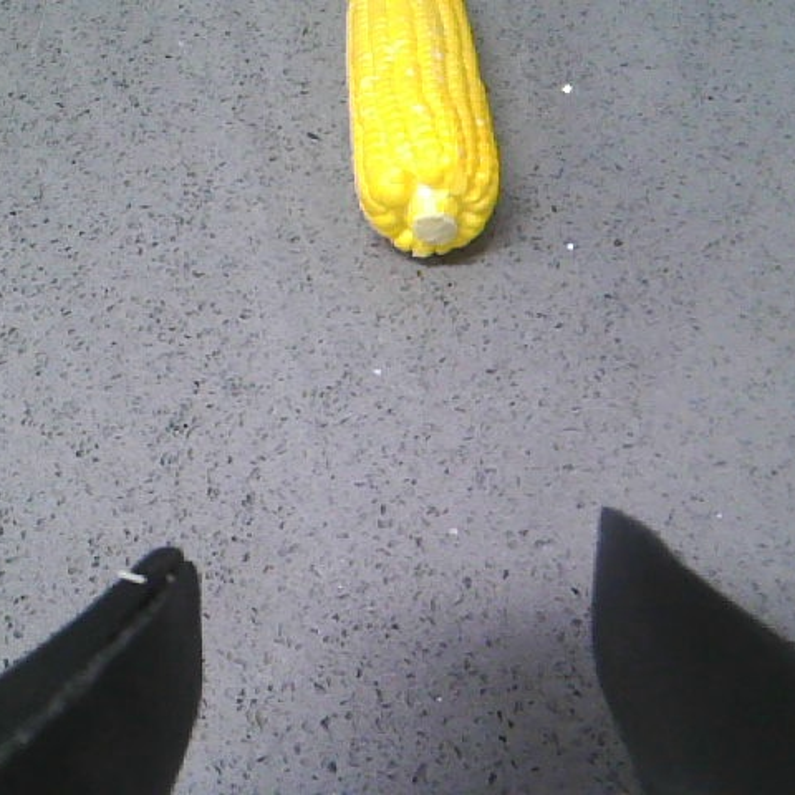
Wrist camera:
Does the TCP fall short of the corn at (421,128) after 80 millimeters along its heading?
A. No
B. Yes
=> B
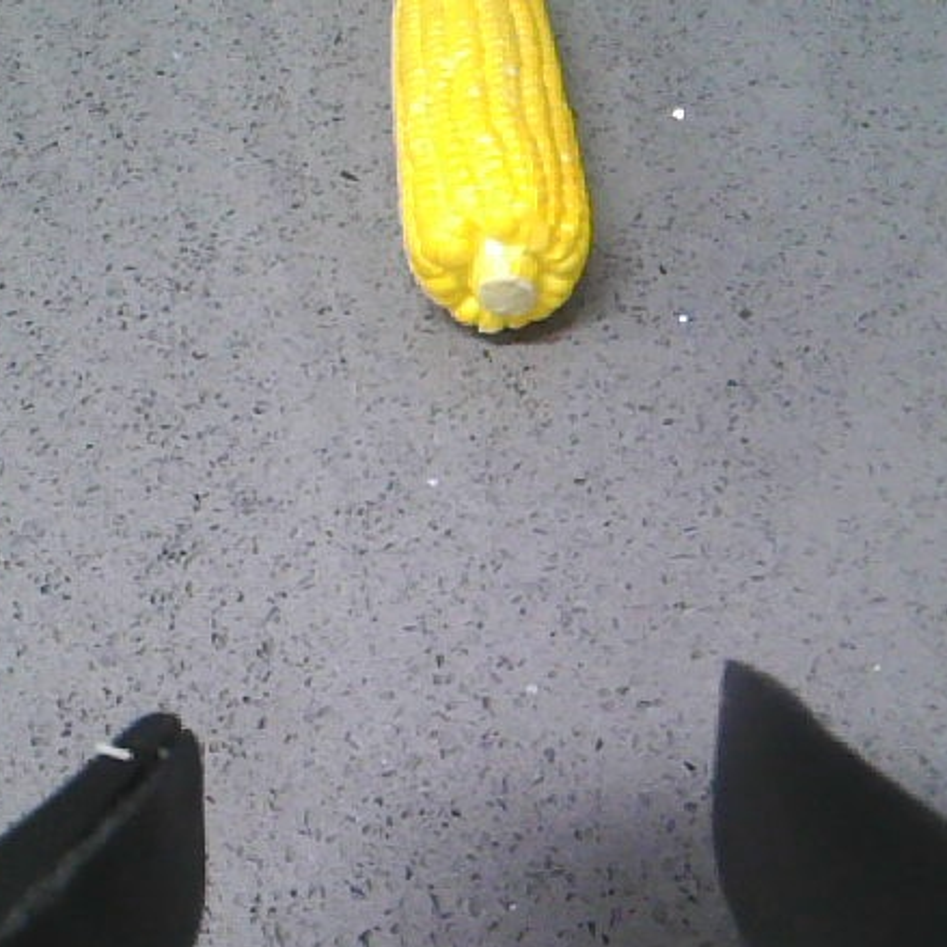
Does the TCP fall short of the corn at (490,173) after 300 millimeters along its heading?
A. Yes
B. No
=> B
